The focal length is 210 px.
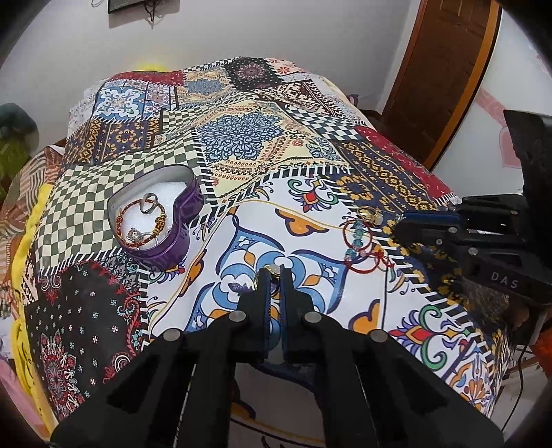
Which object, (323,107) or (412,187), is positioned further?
(323,107)

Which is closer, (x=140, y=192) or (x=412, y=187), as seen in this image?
(x=140, y=192)

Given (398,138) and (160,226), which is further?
(398,138)

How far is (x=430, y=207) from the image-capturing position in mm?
199

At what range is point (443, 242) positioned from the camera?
11.2 centimetres

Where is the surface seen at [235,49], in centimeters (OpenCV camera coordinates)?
(-25.0, -106.4, 96.3)

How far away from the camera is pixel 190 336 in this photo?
6.9 centimetres

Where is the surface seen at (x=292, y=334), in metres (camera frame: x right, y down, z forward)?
(0.006, 0.043, 0.072)

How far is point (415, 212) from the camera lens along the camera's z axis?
146 mm

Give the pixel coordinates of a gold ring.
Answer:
(274, 270)

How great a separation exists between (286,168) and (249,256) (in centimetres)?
10.2

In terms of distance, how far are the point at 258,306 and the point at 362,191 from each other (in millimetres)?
161

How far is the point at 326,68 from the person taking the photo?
1.289 meters

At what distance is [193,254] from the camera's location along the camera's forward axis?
16.7 centimetres

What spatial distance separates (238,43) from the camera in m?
0.938

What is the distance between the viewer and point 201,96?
463 mm

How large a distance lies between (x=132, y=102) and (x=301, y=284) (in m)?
0.501

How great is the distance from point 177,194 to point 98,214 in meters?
0.118
